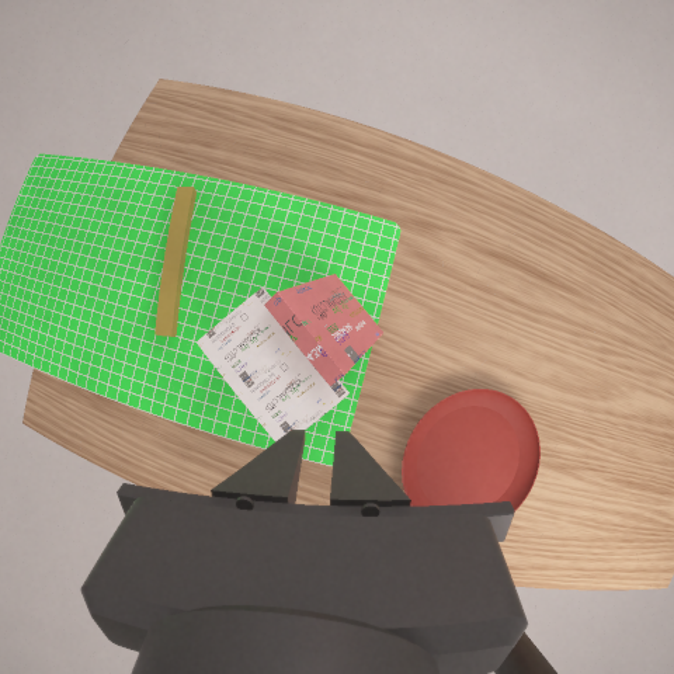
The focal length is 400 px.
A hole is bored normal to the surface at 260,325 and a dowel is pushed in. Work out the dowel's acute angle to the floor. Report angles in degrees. 90
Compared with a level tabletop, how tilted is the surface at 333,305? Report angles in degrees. 61
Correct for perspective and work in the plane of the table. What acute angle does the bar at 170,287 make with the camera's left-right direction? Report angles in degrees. 86
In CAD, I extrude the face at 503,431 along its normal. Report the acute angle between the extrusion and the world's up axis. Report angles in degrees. 0
